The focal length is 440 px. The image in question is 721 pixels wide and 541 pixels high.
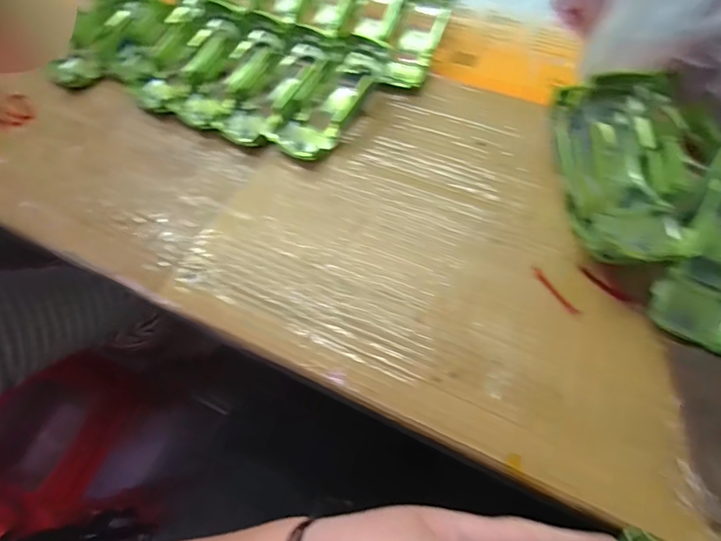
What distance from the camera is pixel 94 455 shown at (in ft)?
3.150

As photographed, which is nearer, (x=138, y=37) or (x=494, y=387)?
(x=494, y=387)

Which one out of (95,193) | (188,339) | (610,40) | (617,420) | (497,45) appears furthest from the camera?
(188,339)

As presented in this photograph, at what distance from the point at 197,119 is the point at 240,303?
0.678 ft

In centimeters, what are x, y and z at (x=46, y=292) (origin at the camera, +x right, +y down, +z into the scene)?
(-46.2, 3.3, 65.4)

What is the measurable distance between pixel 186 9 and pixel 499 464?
52.5 cm

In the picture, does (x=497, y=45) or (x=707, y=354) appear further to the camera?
(x=497, y=45)

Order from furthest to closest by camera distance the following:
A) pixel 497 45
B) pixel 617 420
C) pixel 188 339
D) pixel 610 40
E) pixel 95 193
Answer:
pixel 188 339 → pixel 497 45 → pixel 95 193 → pixel 610 40 → pixel 617 420

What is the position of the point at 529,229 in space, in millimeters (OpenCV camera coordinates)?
(129, -31, 338)

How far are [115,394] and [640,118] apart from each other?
1090mm

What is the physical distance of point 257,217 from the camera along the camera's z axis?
1.185 ft

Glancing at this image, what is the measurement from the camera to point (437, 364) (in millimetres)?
289

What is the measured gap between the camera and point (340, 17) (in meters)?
0.461

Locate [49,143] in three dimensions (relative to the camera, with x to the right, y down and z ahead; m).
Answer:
(-0.285, -0.116, 0.408)

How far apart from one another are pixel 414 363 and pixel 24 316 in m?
0.625

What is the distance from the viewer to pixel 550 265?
0.323m

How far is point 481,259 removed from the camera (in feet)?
1.071

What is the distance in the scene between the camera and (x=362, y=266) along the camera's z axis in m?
0.331

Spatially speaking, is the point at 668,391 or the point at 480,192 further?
the point at 480,192

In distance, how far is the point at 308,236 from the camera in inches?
13.72

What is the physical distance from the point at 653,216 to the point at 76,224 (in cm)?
44.0

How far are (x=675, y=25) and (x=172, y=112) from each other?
0.406 metres

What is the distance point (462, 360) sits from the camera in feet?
0.950
